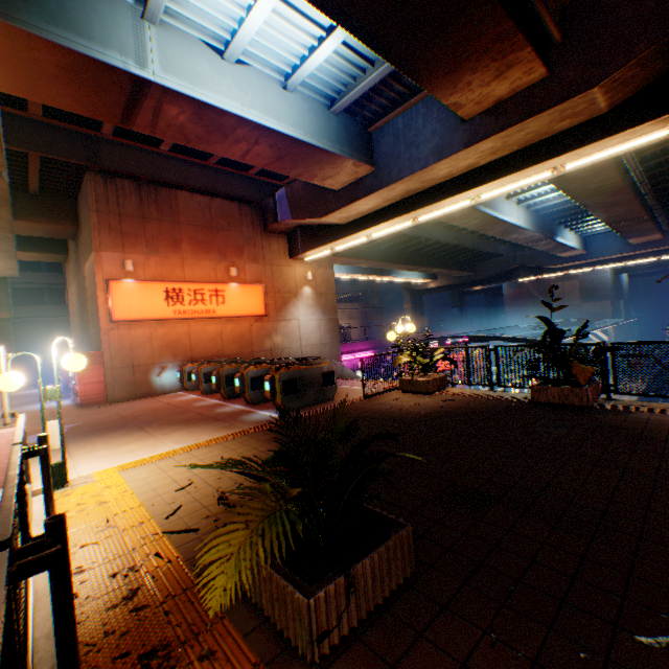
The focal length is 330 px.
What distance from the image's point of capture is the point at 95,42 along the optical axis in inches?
255

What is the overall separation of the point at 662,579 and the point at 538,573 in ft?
2.70

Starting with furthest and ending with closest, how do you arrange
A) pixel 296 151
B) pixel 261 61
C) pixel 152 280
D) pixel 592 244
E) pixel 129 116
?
pixel 592 244, pixel 152 280, pixel 296 151, pixel 261 61, pixel 129 116

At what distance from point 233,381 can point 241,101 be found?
26.8 feet

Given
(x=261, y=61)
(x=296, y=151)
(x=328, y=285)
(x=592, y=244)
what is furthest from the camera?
(x=592, y=244)

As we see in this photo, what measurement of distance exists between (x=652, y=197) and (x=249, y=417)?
27.9m

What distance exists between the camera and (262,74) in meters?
8.99

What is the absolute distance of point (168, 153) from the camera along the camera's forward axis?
40.9ft

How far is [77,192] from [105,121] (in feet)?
29.4

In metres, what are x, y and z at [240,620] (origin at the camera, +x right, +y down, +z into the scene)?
(-0.67, 2.06, 2.41)

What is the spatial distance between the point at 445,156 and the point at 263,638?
11253mm

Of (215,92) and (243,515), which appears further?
(215,92)

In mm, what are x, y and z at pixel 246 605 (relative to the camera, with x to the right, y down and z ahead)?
(-670, 2057, 2537)

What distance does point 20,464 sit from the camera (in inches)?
108

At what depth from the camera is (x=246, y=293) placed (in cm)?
1653

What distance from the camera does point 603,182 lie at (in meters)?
15.1

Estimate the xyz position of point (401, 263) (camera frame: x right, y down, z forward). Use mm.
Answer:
(6346, -6641, 31484)

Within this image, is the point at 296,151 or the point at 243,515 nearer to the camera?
the point at 243,515

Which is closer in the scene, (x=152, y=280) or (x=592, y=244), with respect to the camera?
(x=152, y=280)

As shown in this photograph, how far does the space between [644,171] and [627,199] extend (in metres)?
1.91

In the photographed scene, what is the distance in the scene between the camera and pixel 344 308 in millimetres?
55969

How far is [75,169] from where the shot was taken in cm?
1345

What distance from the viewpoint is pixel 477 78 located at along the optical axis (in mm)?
7902
